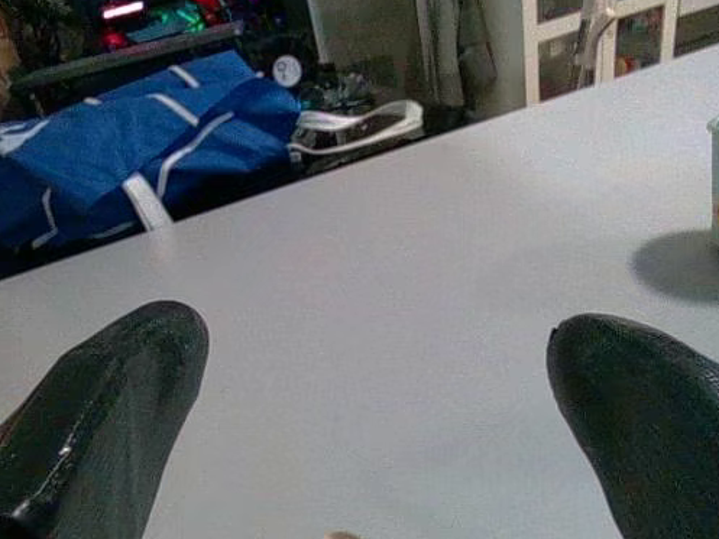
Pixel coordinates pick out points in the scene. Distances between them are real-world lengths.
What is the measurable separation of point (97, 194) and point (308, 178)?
8.04 inches

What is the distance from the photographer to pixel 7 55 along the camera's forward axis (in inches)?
33.96

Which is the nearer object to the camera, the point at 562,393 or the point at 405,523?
the point at 562,393

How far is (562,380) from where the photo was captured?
9.9 centimetres

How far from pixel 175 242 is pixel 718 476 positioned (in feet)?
1.67

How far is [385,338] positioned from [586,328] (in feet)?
0.87

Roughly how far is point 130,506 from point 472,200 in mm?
446

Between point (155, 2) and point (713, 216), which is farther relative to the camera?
point (155, 2)

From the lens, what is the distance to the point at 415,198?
0.52 meters

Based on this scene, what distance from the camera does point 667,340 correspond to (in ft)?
0.27

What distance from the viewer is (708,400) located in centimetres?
6.9

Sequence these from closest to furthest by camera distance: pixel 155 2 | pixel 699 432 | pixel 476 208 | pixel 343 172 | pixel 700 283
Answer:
pixel 699 432 < pixel 700 283 < pixel 476 208 < pixel 343 172 < pixel 155 2

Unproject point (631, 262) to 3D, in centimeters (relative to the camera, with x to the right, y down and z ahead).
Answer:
(17.0, -0.4, 37.7)

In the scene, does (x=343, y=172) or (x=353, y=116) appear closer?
(x=343, y=172)

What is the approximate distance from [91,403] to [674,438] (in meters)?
0.07

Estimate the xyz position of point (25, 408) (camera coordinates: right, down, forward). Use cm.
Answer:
(-3.8, 1.6, 6.5)

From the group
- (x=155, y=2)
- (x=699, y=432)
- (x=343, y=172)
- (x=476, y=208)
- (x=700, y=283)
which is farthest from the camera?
(x=155, y=2)

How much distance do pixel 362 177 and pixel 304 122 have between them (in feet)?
0.54

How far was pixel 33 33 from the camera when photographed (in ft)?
3.14

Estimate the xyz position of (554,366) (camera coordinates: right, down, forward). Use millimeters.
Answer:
(33, 16, 101)

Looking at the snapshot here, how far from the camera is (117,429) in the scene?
68 millimetres

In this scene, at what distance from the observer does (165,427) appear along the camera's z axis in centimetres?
8.6

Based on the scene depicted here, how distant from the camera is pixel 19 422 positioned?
62mm
